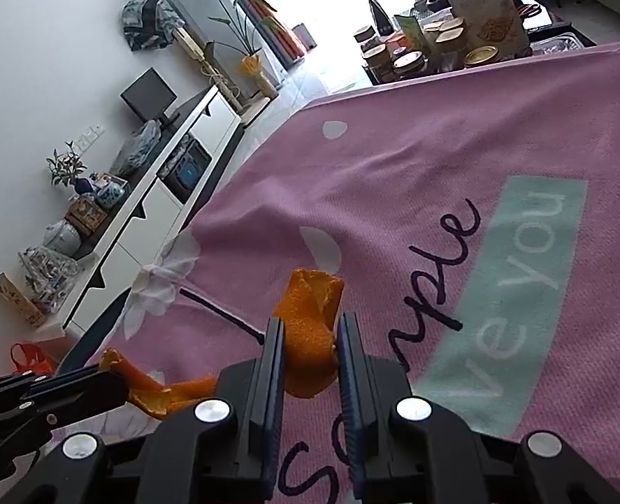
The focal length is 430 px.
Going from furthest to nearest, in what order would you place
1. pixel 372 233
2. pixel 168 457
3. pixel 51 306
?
1. pixel 51 306
2. pixel 372 233
3. pixel 168 457

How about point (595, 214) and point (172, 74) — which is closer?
point (595, 214)

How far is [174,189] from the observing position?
208.4cm

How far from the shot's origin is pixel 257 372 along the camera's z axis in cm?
9.9

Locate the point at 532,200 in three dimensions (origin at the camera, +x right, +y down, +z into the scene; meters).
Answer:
(0.103, -0.022, 0.179)

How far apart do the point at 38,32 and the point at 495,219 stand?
2.624m

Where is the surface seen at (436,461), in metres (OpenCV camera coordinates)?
(0.022, 0.037, 0.067)

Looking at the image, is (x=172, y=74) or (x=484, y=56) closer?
(x=484, y=56)

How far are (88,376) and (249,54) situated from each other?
10.339 feet

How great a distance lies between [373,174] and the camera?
0.264 m

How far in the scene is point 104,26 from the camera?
229.8cm

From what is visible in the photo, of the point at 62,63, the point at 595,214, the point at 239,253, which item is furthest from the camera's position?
the point at 62,63

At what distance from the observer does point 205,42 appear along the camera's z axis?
2.823 metres

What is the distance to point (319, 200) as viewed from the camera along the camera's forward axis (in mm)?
269

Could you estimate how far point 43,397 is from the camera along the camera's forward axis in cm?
16.6

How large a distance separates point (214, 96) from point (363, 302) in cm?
270.6

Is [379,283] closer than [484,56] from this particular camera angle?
Yes

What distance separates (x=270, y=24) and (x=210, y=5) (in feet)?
1.792

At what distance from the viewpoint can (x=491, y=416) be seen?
0.413 ft

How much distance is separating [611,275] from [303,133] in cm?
29.1

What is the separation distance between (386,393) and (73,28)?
9.265ft

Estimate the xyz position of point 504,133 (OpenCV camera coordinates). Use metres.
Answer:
(0.111, -0.066, 0.220)

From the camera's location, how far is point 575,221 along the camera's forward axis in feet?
0.515
